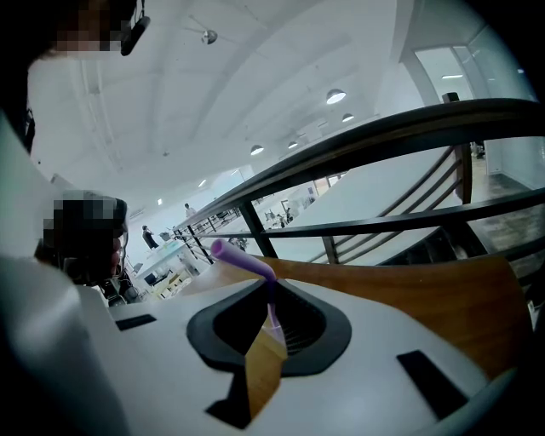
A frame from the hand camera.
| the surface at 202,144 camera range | 4.21 meters |
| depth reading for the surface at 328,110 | 4.62 meters |
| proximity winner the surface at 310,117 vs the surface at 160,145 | the surface at 160,145 |
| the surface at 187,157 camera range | 3.94 meters |
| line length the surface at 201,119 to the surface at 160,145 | 1.53 meters |
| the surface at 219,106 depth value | 2.92 meters |
